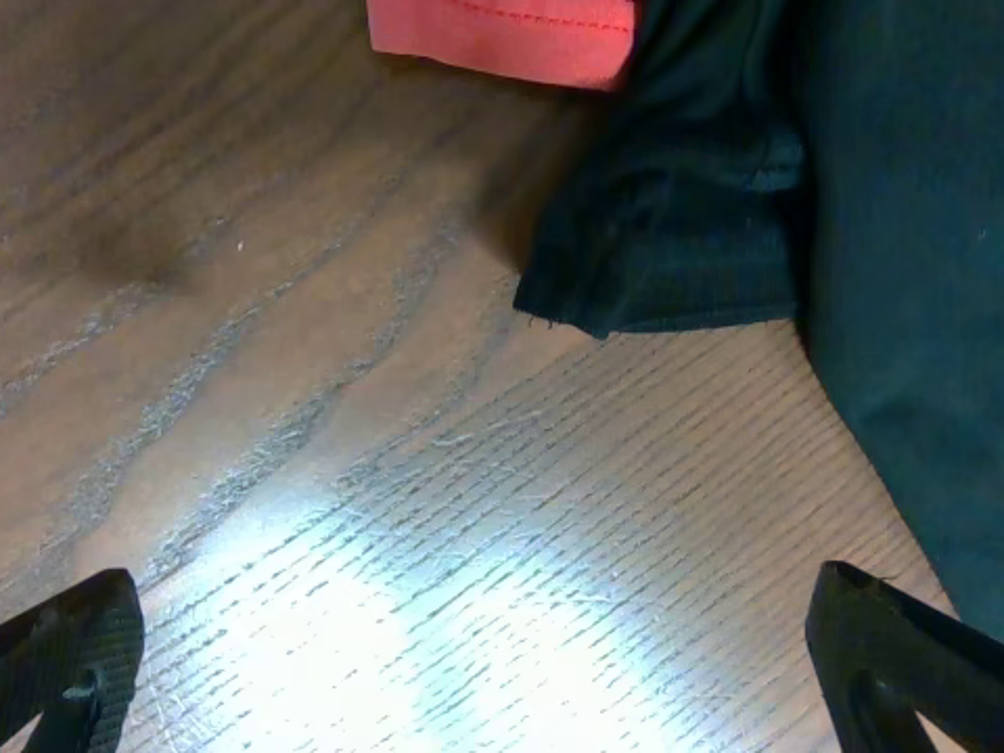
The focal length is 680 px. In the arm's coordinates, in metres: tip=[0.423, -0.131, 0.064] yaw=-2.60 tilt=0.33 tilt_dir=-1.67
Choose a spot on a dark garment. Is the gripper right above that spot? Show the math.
Dark garment: at (969, 101)
Going straight down, the gripper lands at: (408, 464)
Error right in the picture ≈ 0.117 m
Error up in the picture ≈ 0.085 m
Picture right, in the arm's axes = (cos(yaw), sin(yaw)) = (cos(-2.60), sin(-2.60)) = (-0.857, -0.516)
Picture up, in the arm's axes = (-sin(yaw), cos(yaw)) = (0.516, -0.857)
Move = error right × picture right + error up × picture up = 0.117 × (-0.857, -0.516) + 0.085 × (0.516, -0.857) = (-0.056, -0.133) m
Goal = tip + move = (0.423, -0.131) + (-0.056, -0.133) = (0.367, -0.264) m
Distance to move = √((-0.056)² + (-0.133)²) = 0.144 m
Lined up (within 0.02 m)? 0.144 ≥ 0.02, so no
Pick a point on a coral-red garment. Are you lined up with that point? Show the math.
Coral-red garment: at (538, 40)
Going straight down, the gripper lands at: (408, 464)
Error right in the picture ≈ 0.024 m
Error up in the picture ≈ 0.095 m
Picture right, in the arm's axes = (cos(yaw), sin(yaw)) = (cos(-2.60), sin(-2.60)) = (-0.857, -0.516)
Picture up, in the arm's axes = (-sin(yaw), cos(yaw)) = (0.516, -0.857)
Move = error right × picture right + error up × picture up = 0.024 × (-0.857, -0.516) + 0.095 × (0.516, -0.857) = (0.028, -0.094) m
Goal = tip + move = (0.423, -0.131) + (0.028, -0.094) = (0.451, -0.225) m
Distance to move = √(0.028² + (-0.094)²) = 0.098 m
Lined up (within 0.02 m)? 0.098 ≥ 0.02, so no
